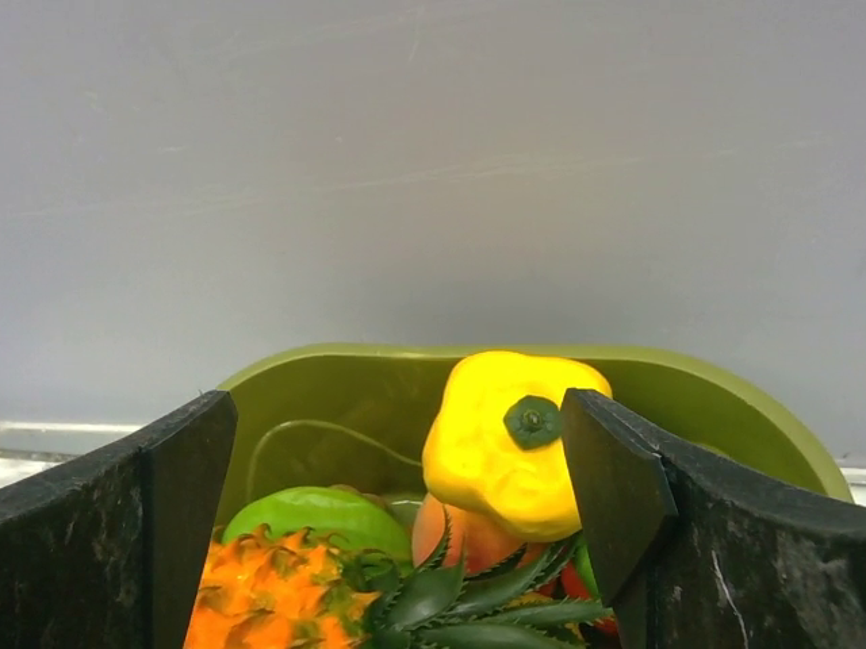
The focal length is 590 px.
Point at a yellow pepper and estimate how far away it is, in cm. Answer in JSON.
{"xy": [494, 465], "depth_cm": 22.1}
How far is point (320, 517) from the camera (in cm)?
29.1
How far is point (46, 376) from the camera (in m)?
0.473
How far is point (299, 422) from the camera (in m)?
0.317
